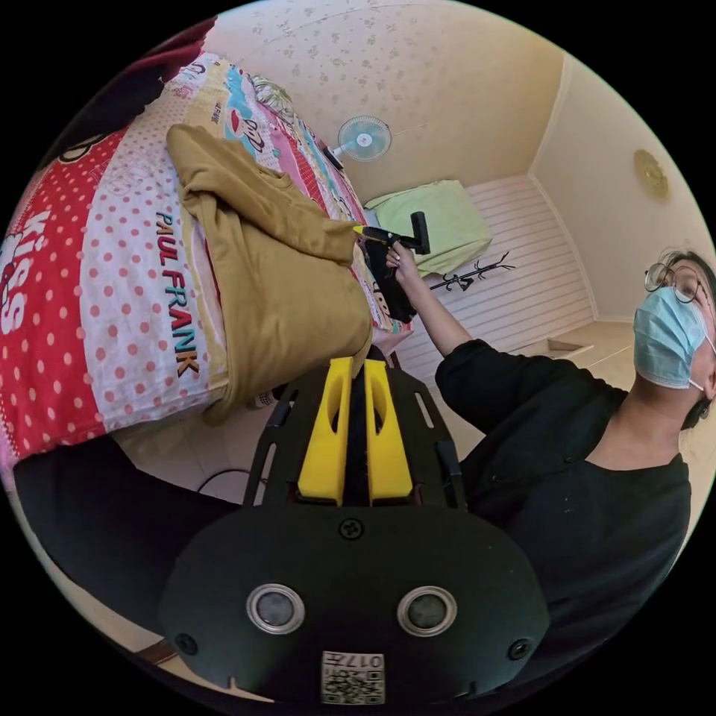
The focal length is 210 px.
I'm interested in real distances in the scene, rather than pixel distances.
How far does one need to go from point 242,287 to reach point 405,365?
2.662m

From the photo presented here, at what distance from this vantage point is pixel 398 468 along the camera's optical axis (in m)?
0.068

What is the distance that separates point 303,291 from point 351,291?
19.4 cm

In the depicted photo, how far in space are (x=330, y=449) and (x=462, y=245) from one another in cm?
245.9

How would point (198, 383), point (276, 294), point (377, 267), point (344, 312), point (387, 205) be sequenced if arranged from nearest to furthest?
point (198, 383)
point (276, 294)
point (344, 312)
point (377, 267)
point (387, 205)

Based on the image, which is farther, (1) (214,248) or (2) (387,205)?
(2) (387,205)

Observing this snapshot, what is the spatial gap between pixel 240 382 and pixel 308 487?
20.1 cm

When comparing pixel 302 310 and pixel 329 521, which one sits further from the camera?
pixel 302 310

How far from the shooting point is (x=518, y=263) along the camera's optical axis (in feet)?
6.413

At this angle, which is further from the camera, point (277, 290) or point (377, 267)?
point (377, 267)

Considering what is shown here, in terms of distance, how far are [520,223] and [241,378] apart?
319.7 centimetres

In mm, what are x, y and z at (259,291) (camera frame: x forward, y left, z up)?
(236, 128, 93)

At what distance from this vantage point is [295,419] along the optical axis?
8.3 centimetres

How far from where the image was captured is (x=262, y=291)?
0.242m

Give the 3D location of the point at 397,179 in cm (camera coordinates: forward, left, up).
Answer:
(167.4, -37.1, 194.9)

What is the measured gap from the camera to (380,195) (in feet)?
6.141

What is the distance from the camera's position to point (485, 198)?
1.855 meters

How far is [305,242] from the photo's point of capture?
368 mm

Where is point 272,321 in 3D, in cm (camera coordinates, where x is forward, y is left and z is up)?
(25.0, 11.3, 5.7)

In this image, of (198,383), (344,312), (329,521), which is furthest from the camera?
(344,312)

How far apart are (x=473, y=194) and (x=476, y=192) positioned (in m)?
0.070

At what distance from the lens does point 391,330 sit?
31.67 inches

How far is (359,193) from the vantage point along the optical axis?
5.812 feet
